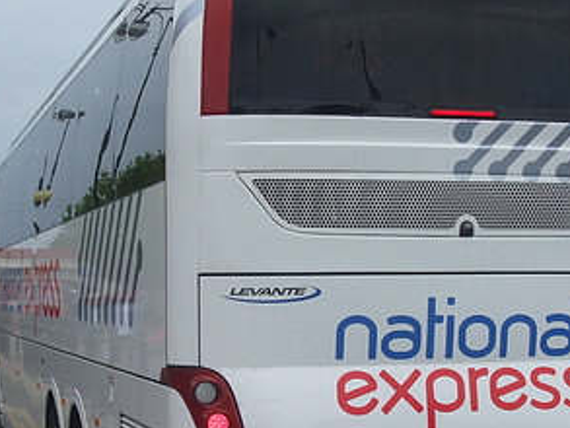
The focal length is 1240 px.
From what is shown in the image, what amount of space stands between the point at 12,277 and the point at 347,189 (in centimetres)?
808

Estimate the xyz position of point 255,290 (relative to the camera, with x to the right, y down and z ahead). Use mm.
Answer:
(-130, 343, 5508)

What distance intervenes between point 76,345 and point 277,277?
125 inches

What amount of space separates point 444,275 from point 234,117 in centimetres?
122

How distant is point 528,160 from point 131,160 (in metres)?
2.10

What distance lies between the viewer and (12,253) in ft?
42.8

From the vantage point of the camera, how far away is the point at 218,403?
540 cm

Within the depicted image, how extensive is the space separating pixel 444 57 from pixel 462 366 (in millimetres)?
1466

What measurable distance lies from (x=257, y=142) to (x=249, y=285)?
63 centimetres

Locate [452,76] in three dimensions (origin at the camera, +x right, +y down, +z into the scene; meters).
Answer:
(0.79, -0.65, 5.91)

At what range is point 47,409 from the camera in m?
9.77

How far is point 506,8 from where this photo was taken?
6076mm

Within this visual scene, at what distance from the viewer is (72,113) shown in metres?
9.36

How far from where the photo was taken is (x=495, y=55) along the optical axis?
19.7ft

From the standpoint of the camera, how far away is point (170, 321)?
5499 mm

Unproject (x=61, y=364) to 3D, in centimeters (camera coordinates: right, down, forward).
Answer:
(-167, 112, 916)

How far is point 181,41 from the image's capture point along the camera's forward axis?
568 centimetres

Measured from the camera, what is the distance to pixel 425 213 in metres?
5.75
